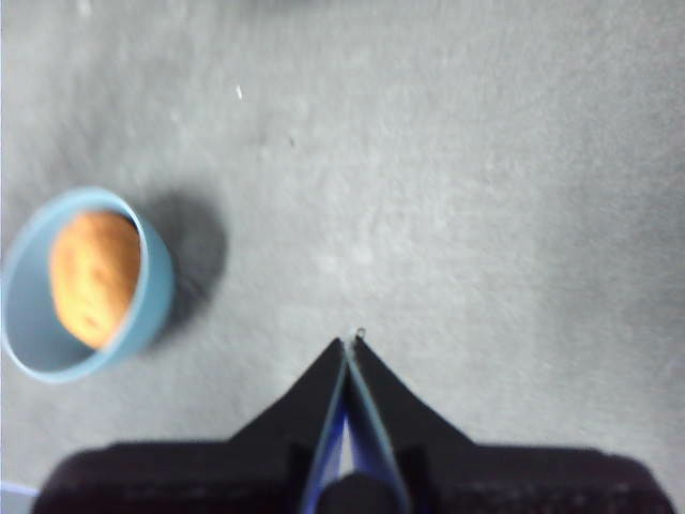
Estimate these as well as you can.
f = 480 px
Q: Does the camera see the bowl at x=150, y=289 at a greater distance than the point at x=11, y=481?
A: No.
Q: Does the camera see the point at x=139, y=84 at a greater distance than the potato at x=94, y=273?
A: Yes.
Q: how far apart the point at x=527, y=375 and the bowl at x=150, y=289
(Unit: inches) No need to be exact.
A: 9 in.
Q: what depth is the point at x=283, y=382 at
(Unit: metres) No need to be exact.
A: 0.30 m.
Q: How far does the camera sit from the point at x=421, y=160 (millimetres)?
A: 310 mm.
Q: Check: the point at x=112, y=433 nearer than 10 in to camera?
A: No.
